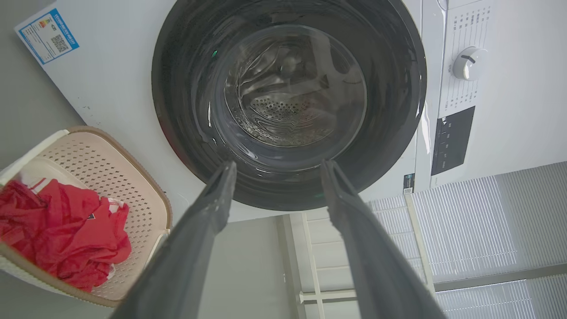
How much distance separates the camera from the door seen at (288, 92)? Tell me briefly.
Roughly 47 cm.
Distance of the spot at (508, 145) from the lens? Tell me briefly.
I'd say 50 cm.
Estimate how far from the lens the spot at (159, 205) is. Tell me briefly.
Approximately 52 cm.
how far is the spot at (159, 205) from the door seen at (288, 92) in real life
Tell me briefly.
40 cm or so.
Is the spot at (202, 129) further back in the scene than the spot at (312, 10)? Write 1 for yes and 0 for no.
1
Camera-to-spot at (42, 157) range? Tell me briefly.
39 cm from the camera.
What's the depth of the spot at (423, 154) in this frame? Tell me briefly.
It's about 49 cm away.
